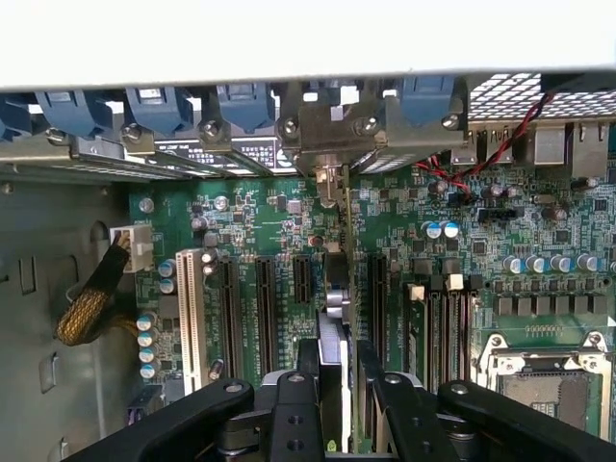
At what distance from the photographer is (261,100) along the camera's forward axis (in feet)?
0.270

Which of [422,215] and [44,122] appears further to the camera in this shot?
[422,215]

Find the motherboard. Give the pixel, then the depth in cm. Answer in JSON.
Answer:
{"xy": [463, 241], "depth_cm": 20.7}

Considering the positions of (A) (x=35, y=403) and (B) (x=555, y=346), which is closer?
(A) (x=35, y=403)

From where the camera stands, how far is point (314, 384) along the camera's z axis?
0.105 m

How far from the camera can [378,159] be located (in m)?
0.118

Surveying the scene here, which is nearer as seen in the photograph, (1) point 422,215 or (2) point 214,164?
(2) point 214,164

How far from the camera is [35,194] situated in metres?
0.149

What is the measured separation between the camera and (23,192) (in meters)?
0.143

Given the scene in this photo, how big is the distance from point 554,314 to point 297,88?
19.7cm

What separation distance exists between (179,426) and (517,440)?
0.248ft

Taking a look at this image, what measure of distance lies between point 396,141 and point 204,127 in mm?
48

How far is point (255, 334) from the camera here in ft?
0.699

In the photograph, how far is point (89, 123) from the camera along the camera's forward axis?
87 millimetres

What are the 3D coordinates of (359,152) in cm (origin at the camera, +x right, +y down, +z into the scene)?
(1.5, -2.3, 10.6)

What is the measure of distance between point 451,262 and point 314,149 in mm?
135

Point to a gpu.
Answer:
[334,289]

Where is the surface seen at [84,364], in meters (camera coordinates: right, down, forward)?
(-0.106, 0.061, 0.177)

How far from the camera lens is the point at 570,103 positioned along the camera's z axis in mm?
140
